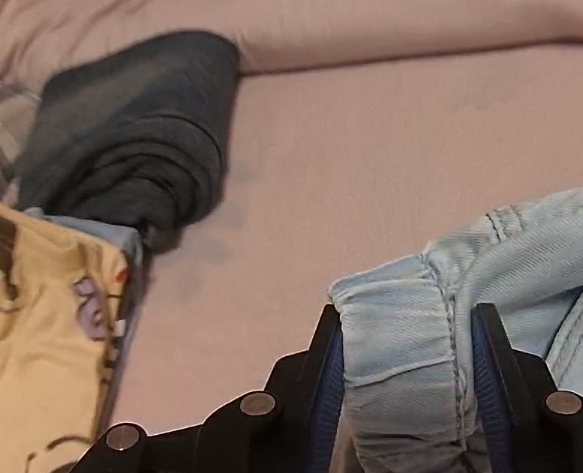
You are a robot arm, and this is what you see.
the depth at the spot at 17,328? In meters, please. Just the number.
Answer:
0.293
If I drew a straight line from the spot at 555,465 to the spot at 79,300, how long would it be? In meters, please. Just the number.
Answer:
0.303
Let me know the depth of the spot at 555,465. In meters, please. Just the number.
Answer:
0.062
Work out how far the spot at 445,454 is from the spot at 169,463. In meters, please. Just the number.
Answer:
0.091
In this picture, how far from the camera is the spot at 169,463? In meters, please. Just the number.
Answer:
0.076
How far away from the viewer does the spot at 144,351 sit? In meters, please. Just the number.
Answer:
0.311
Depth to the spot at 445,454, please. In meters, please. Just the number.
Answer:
0.129
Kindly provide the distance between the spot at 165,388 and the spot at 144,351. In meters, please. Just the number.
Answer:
0.034
